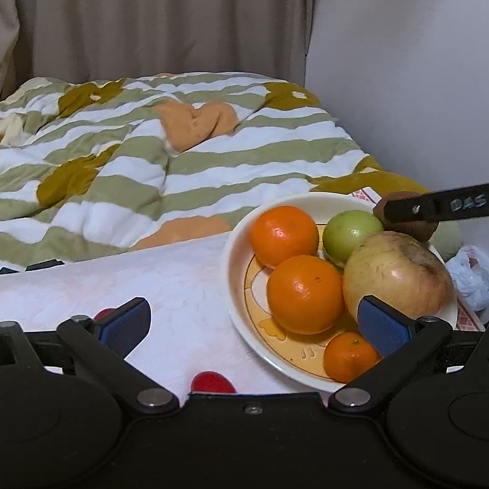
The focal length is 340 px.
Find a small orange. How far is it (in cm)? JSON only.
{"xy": [349, 356], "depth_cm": 20.4}
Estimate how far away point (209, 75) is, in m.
1.118
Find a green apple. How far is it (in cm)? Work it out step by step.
Pixel: (347, 235)
Endpoints: (326, 253), (369, 212)
Size in the image = sqrt((369 - 326)^2 + (253 - 212)^2) = 59 px
Real size: about 5.1 cm
Depth = focal length * real size / size in the image = 340 * 5.1 / 59 = 29.4 cm
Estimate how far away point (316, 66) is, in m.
1.187
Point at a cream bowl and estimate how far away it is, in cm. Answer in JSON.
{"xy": [239, 266], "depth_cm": 27.2}
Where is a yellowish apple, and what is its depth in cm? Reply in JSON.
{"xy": [397, 275], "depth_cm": 18.3}
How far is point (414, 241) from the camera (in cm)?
20.9
